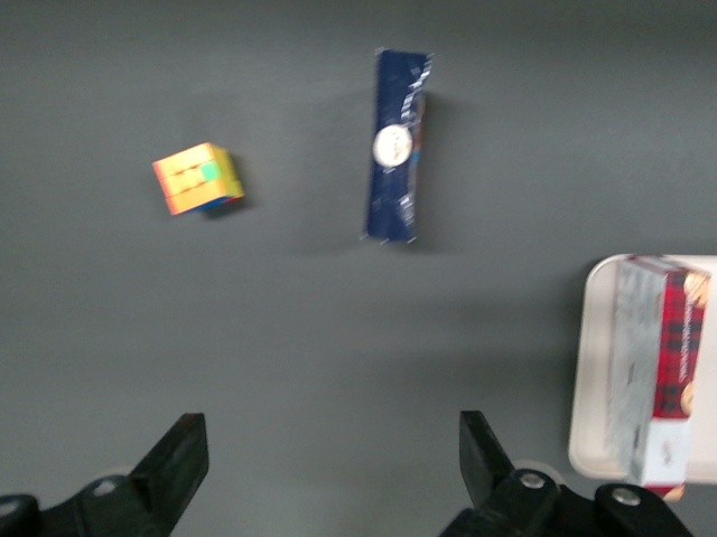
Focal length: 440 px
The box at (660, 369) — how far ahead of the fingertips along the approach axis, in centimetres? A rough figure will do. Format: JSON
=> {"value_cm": 21}
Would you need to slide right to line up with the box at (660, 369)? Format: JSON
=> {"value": true}
